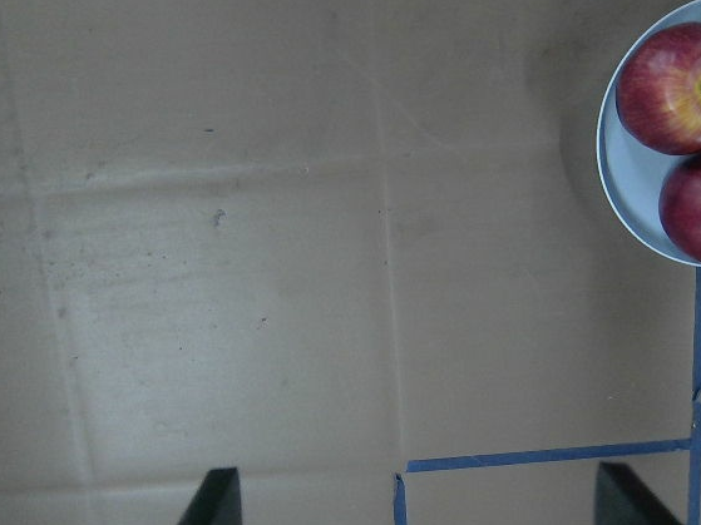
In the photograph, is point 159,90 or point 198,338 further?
point 198,338

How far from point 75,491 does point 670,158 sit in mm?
508

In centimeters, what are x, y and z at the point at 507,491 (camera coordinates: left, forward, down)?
(-12.4, 45.5, 18.2)

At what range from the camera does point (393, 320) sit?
0.432 m

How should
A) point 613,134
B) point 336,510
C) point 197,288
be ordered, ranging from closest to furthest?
point 613,134
point 197,288
point 336,510

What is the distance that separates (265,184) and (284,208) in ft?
0.070

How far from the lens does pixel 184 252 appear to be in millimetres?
427

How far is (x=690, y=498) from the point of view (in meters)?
0.453

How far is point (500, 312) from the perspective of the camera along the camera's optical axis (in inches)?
16.91

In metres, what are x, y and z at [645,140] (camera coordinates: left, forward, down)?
(-0.186, 0.363, -0.077)

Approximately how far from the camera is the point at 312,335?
1.429 ft

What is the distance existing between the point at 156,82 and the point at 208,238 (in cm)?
11.3

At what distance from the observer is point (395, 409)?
17.50 inches

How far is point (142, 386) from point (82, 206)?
0.140 m

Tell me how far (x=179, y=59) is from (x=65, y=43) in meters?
0.078

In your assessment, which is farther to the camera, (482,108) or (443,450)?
(443,450)

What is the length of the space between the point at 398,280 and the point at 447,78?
0.146 meters

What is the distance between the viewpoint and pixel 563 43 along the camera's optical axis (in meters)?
0.396

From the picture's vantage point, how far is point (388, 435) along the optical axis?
44.8 cm

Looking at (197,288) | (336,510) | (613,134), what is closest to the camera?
(613,134)

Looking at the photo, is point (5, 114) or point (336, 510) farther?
point (336, 510)

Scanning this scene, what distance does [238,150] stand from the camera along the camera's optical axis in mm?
413

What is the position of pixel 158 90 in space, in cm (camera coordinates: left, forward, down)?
(13.2, 40.8, -11.8)
